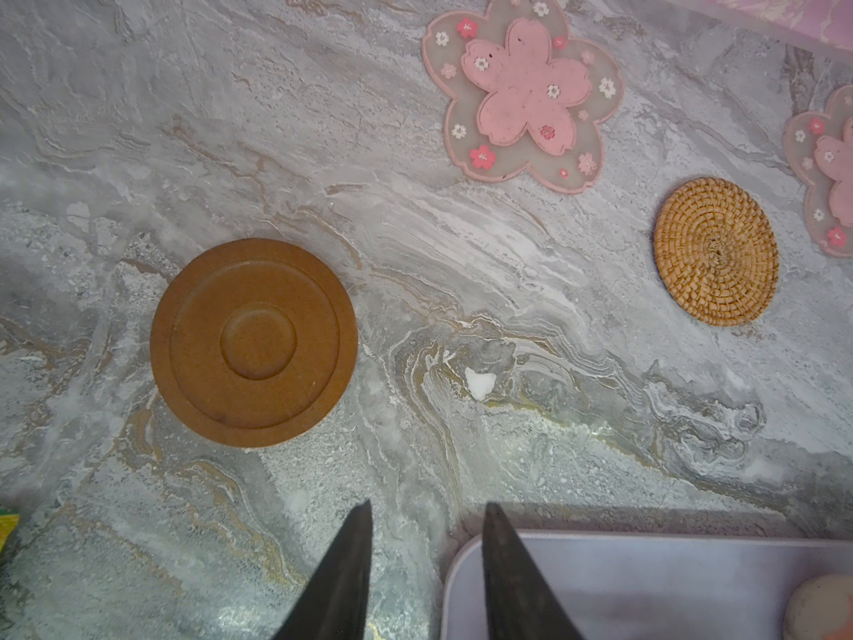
If the image were flipped top to bottom before planning, on which side, right or left, would the woven rattan disc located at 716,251 appear?
right
If x were measured leftward from the right edge, which of the wooden coaster located at 254,323 and the image centre would have the higher x, the centre or the object?
the object
Moving the woven rattan disc away from the photo's centre by pushing: which side is the pusher on, left or right?
left
